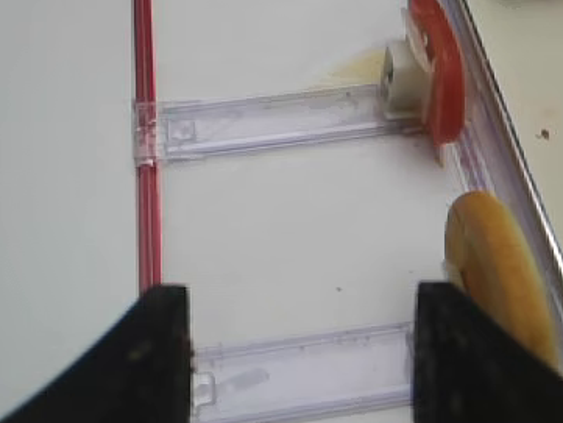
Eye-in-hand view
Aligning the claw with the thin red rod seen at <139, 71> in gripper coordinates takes 0.087 m to the left and 0.041 m down.
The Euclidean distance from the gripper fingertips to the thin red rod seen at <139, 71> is 0.335 m.
